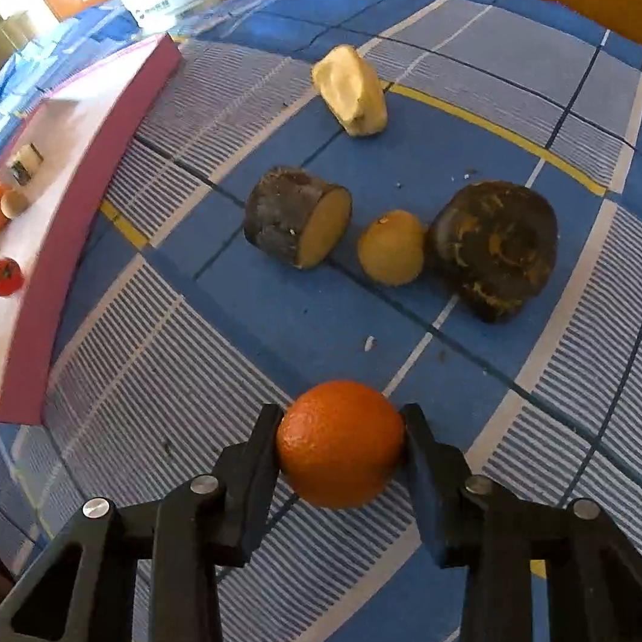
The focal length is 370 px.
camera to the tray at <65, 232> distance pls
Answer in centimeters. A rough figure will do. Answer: 16 centimeters.
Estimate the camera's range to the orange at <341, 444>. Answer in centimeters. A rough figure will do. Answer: 9 centimeters.
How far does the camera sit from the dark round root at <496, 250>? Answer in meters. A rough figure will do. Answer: 0.11 meters.
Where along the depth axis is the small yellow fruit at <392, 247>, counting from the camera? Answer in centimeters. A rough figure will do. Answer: 13 centimeters.
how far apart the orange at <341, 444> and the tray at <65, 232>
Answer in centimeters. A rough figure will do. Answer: 18 centimeters.
